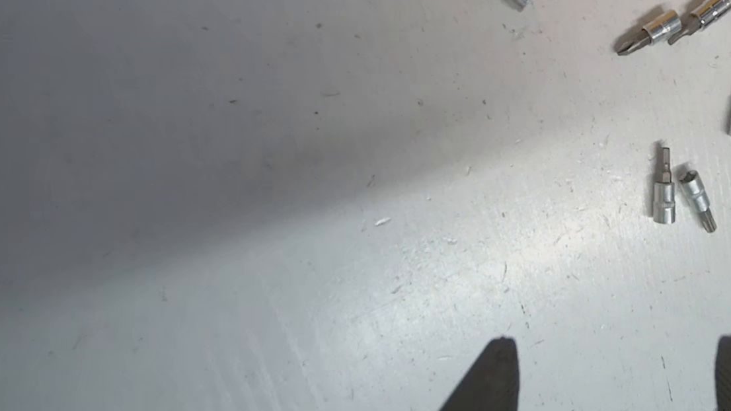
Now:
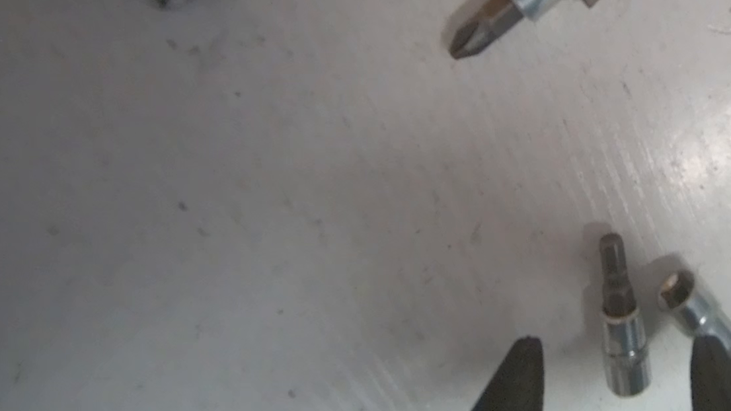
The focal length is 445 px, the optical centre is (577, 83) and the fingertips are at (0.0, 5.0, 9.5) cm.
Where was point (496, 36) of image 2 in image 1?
[637, 49]
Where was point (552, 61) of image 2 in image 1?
[649, 65]
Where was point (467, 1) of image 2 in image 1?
[624, 33]
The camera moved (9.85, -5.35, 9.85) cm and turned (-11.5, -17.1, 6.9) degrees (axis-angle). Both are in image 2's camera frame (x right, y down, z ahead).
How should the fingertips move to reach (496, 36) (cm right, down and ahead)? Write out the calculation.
Match in image 1: (637, 49)
Lens distortion: small
With the camera's turn undone = (637, 49) rotated by (11.5, 17.1, -6.9) degrees = (777, -68)
Shift in x = 777 - 496 = 281 px
Pixels from centre = 777 - 577 = 200 px
Depth = (focal length * move right - pixels from centre * move ahead) / shift = (445 * 9.85 - 200 * 9.85) / 281 = (4383.25 - 1970) / 281 = 2413.25 / 281 = 8.6 cm
Right of the camera = (x - centre x) * depth / focal length = (496 - 577) * 8.6 / 445 = -1.6 cm
Down from the camera = (y - centre y) * depth / focal length = (36 - 83) * 8.6 / 445 = -0.9 cm
Offset = (right, down, depth) - fingertips = (-1.6, -0.9, 8.6) - (0.0, 5.0, 9.5) = (-1.6, -5.9, -0.9) cm
Between the fingers? no
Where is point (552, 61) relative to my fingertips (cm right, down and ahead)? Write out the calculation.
Match in image 1: (649, 65)
Lens distortion: small
With the camera's turn undone = (649, 65) rotated by (11.5, 17.1, -6.9) degrees = (793, -52)
Shift in x = 793 - 552 = 241 px
Pixels from centre = 793 - 577 = 216 px
Depth = (focal length * move right - pixels from centre * move ahead) / shift = (445 * 9.85 - 216 * 9.85) / 241 = (4383.25 - 2127.6) / 241 = 2255.65 / 241 = 9.4 cm
Right of the camera = (x - centre x) * depth / focal length = (552 - 577) * 9.4 / 445 = -0.5 cm
Down from the camera = (y - centre y) * depth / focal length = (61 - 83) * 9.4 / 445 = -0.5 cm
Offset = (right, down, depth) - fingertips = (-0.5, -0.5, 9.4) - (0.0, 5.0, 9.5) = (-0.5, -5.5, -0.1) cm
Between the fingers? no
